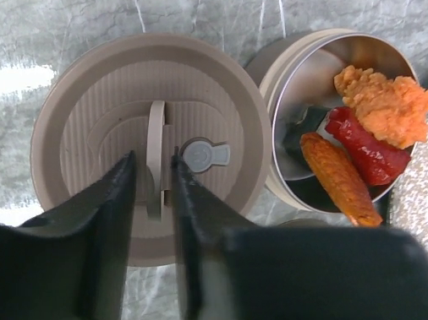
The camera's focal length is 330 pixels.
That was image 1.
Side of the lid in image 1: left.
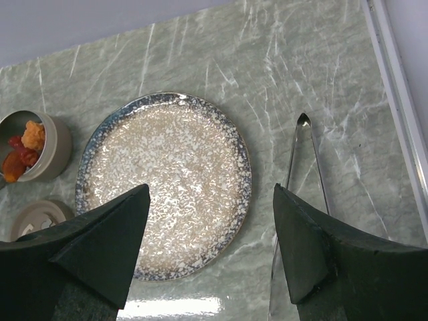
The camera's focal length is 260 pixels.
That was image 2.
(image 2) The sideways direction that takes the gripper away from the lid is right.
